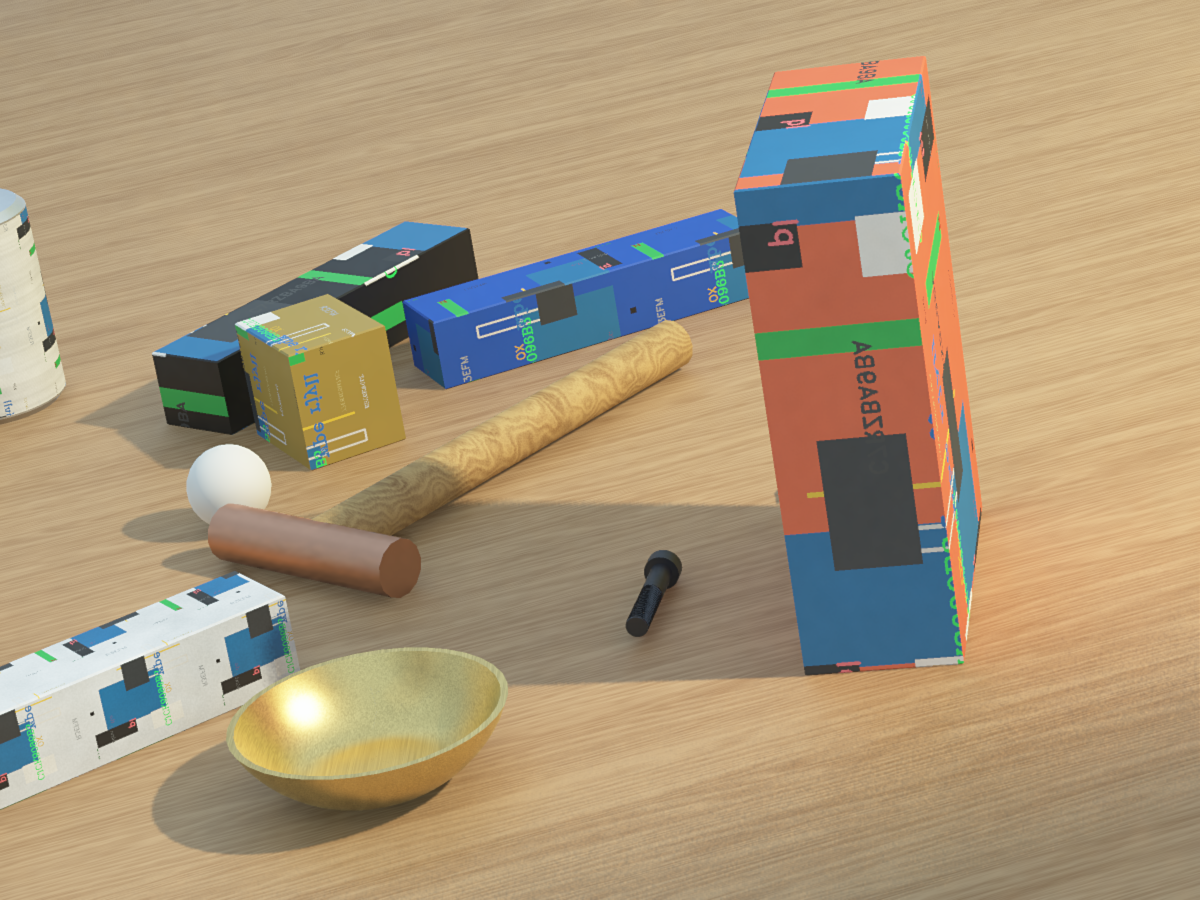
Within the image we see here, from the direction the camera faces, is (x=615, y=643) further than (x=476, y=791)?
Yes

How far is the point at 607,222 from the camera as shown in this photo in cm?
203.2

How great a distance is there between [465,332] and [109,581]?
25.5 centimetres

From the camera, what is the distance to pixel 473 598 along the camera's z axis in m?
1.57

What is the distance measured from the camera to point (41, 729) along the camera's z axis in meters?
1.45

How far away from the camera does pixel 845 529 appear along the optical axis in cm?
142.2

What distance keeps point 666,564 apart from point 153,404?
0.42 m

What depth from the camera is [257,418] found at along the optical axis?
179.5 cm

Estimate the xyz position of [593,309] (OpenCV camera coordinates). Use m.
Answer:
(-0.003, -0.072, 1.842)

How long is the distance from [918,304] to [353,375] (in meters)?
0.43

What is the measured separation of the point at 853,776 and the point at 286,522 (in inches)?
14.21

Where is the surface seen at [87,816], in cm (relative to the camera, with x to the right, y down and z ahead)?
(-20.5, 14.7, 143.4)

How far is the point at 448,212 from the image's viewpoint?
82.49 inches

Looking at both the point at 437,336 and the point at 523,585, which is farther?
the point at 437,336

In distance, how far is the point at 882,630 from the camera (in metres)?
1.44

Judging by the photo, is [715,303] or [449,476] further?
[715,303]

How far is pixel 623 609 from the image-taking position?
60.58 inches
